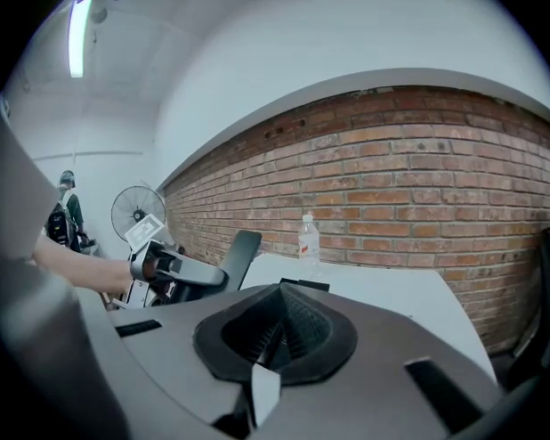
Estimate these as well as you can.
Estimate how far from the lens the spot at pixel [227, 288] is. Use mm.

168 millimetres

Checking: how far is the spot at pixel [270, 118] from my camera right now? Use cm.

60.8 centimetres

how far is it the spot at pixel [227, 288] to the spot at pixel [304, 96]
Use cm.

64.3 centimetres

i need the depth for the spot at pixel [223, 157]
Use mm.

862 millimetres

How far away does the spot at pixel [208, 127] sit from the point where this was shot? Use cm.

69.0 centimetres

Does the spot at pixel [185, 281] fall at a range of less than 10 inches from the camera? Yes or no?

Yes

